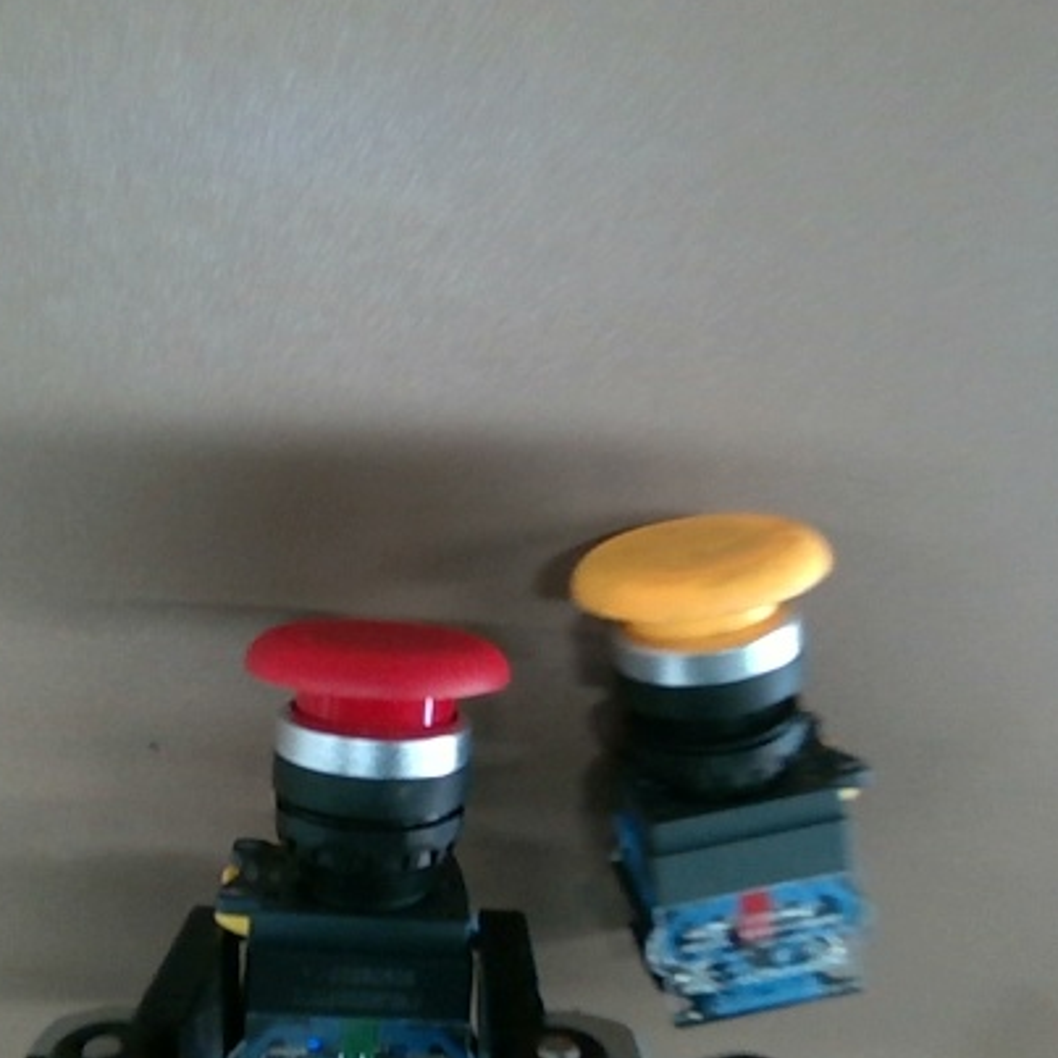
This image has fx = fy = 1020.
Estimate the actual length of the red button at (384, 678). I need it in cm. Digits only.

3.6

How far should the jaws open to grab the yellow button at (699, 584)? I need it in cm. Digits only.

3.6

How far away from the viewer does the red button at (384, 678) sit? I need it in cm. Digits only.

14.1

